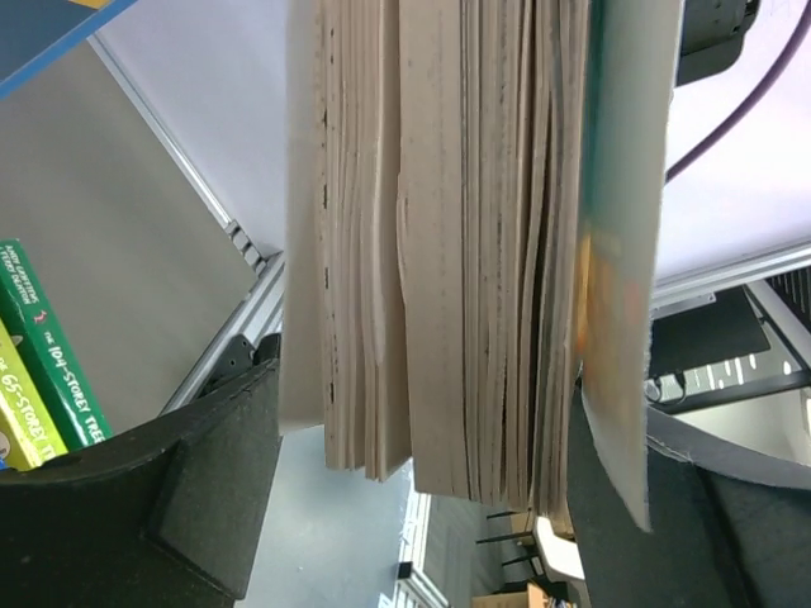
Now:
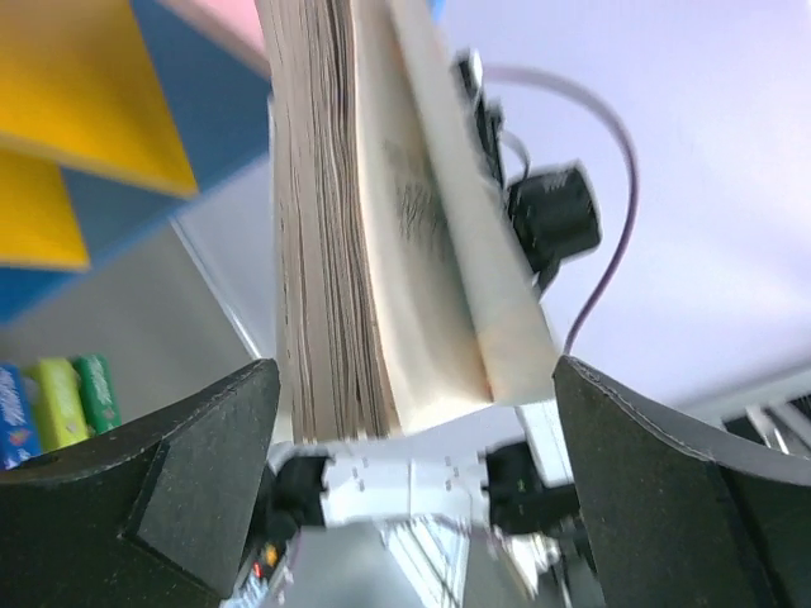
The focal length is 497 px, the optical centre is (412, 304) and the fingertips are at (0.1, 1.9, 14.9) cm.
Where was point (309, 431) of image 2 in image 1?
[368, 461]
